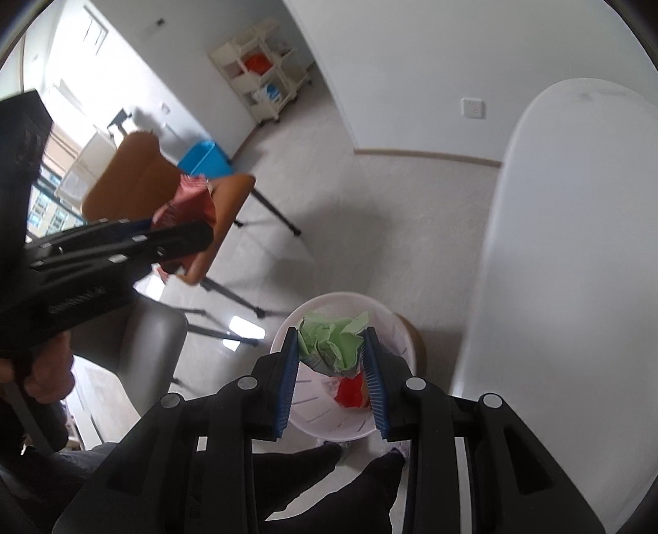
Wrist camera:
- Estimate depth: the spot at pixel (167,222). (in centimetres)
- 14 centimeters
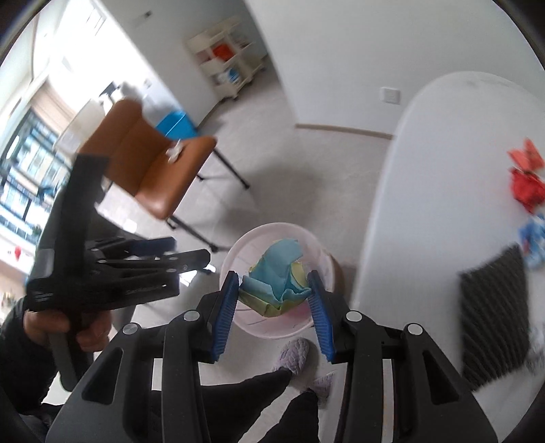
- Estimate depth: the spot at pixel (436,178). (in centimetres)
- 18 centimeters
